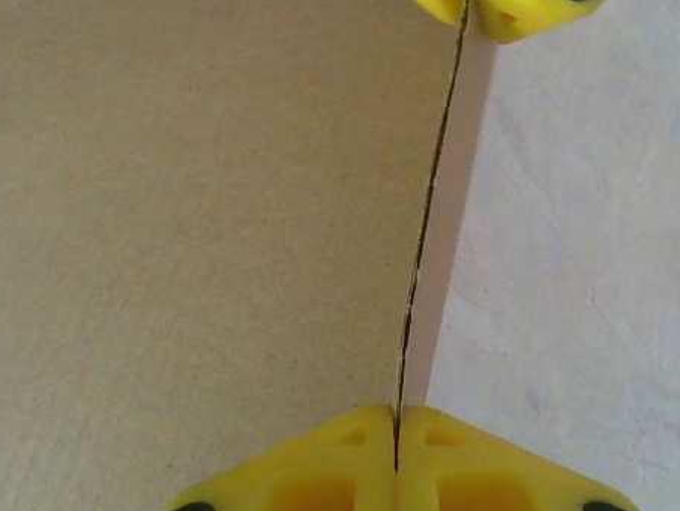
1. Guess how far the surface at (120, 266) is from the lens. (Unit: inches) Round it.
6
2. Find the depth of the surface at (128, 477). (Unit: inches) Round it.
5
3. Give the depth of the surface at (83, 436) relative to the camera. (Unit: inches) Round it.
6
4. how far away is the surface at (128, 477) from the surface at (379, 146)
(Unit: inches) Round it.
4
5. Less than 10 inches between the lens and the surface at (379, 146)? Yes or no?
Yes.
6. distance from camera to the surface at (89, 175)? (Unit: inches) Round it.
6
